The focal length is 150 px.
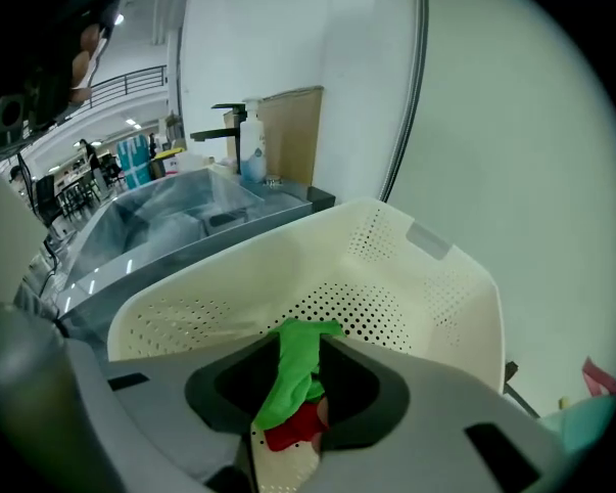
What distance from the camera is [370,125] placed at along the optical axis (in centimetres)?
24.0

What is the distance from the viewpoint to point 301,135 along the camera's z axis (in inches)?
11.81

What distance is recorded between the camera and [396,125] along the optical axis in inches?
11.83

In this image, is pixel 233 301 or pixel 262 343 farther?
pixel 233 301

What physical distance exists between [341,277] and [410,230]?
14.6 cm

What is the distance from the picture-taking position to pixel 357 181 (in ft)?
1.018

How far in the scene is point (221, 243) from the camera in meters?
0.166

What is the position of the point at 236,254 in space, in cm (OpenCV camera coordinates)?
(-6.3, 0.6, 12.8)

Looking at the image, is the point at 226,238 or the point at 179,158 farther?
the point at 179,158

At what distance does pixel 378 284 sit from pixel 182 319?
30.9 centimetres

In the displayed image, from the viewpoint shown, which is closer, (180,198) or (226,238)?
(226,238)

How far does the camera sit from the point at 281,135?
1.119 ft

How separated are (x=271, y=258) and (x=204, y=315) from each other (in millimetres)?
93

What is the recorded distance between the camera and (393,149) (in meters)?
0.345

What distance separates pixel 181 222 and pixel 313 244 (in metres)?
0.456

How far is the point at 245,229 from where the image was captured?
0.184 meters

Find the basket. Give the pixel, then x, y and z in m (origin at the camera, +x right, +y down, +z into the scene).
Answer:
(423, 288), at (0.204, 0.072, 0.231)

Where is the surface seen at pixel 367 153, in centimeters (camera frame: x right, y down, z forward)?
(12.2, -19.0, 28.3)
